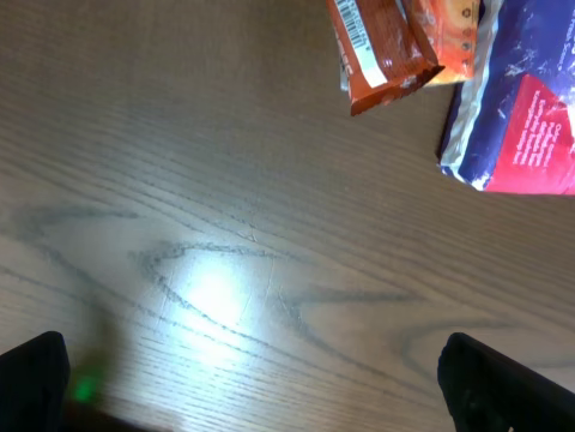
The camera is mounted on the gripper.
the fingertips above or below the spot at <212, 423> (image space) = above
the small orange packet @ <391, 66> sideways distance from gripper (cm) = right: 7
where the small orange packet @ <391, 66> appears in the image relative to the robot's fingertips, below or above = above
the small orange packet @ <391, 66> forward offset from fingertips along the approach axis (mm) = 144
